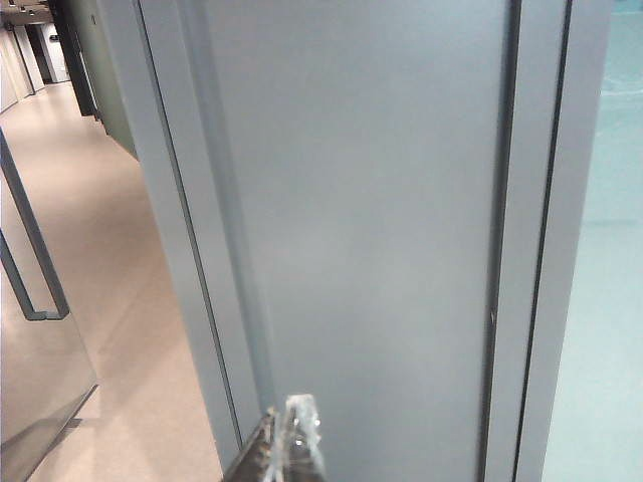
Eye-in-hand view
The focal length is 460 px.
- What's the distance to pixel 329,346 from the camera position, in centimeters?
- approx. 38.9 cm
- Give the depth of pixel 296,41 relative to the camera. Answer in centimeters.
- approx. 29.1 cm
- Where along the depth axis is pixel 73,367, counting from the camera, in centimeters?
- approx. 171.3 cm
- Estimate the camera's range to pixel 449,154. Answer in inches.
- approx. 12.5 in
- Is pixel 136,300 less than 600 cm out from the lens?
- yes
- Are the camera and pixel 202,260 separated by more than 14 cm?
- yes
